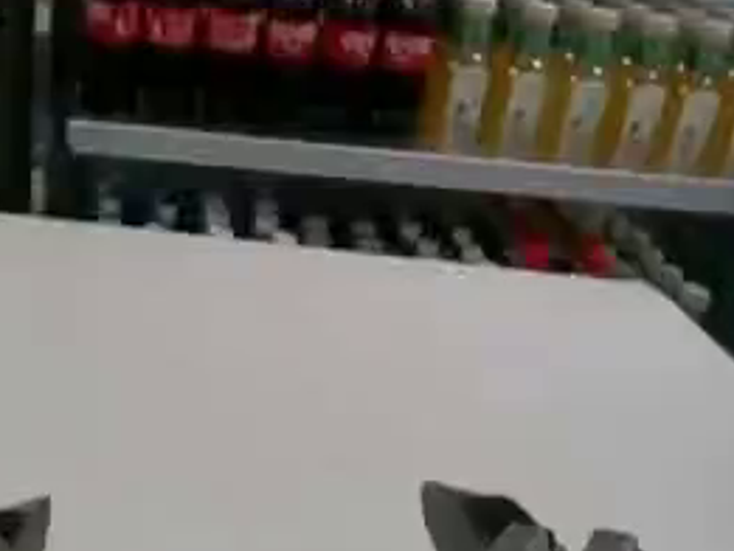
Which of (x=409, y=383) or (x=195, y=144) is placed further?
(x=195, y=144)

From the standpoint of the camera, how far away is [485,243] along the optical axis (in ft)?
4.488

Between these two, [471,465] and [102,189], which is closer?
[471,465]

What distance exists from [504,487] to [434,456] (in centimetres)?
3.4

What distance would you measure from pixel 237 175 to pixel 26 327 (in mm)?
908

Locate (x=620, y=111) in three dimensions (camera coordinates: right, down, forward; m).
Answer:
(0.309, -0.203, 1.236)

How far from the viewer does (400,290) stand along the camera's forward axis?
616mm

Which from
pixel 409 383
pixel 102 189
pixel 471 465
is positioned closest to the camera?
pixel 471 465

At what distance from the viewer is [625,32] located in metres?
1.213

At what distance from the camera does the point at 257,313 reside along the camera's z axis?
1.795 ft

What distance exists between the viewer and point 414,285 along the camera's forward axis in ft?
2.066

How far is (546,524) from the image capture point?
0.409m

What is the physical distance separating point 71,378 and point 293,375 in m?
0.115

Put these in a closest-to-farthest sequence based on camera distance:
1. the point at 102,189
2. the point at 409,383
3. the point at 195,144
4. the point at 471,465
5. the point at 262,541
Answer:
the point at 262,541
the point at 471,465
the point at 409,383
the point at 195,144
the point at 102,189

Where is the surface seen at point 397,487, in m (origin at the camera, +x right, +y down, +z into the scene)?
(0.012, 0.093, 0.412)

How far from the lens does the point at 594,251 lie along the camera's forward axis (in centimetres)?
132.7

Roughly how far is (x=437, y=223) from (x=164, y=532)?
1.094m

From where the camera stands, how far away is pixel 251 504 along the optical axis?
0.378 metres

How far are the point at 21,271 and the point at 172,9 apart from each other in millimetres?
632

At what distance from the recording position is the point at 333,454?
16.74 inches

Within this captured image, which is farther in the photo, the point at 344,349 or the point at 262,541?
the point at 344,349

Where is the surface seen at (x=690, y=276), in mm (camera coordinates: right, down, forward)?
(468, 5, 1460)

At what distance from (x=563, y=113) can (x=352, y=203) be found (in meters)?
0.347
